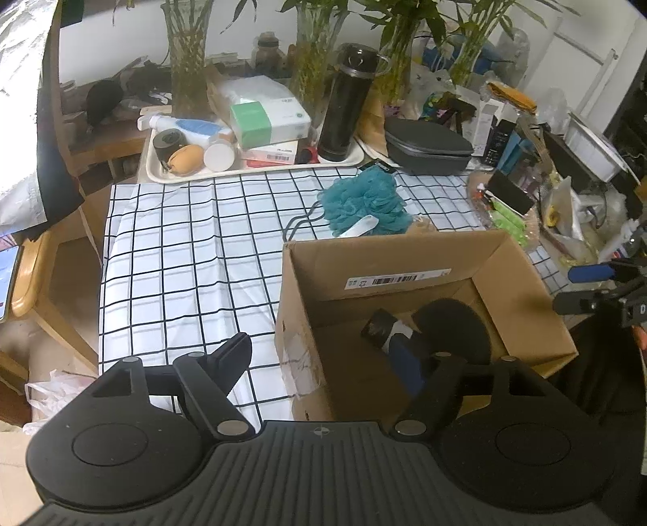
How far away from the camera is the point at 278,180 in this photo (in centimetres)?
51.4

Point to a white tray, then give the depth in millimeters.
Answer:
[170,176], 464 millimeters

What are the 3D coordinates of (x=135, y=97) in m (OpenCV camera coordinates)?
(-0.504, -0.465, 0.599)

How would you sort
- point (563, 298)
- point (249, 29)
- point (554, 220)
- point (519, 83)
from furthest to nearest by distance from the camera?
point (519, 83)
point (249, 29)
point (554, 220)
point (563, 298)

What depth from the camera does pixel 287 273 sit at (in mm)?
221

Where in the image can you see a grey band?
(380,328)

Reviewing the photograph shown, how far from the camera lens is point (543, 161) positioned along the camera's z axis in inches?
21.55

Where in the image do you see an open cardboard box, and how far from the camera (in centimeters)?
[388,259], 27.0 centimeters

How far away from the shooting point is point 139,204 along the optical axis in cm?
41.8

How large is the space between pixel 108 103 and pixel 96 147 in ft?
0.44

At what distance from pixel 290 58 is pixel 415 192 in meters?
0.65

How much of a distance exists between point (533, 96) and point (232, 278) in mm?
1454

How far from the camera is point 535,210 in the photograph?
1.999 feet

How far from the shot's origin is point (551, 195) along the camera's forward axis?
573mm

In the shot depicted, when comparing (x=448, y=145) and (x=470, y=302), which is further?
(x=448, y=145)

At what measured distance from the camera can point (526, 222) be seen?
0.59 m

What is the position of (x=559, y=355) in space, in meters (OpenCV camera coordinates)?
(0.252, 0.090, 0.232)

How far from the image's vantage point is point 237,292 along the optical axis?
0.38m

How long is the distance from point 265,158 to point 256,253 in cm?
21.1

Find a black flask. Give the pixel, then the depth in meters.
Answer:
(344, 113), 0.498 meters

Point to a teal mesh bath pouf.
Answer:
[364,202]

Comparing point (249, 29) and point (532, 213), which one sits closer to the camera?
point (532, 213)
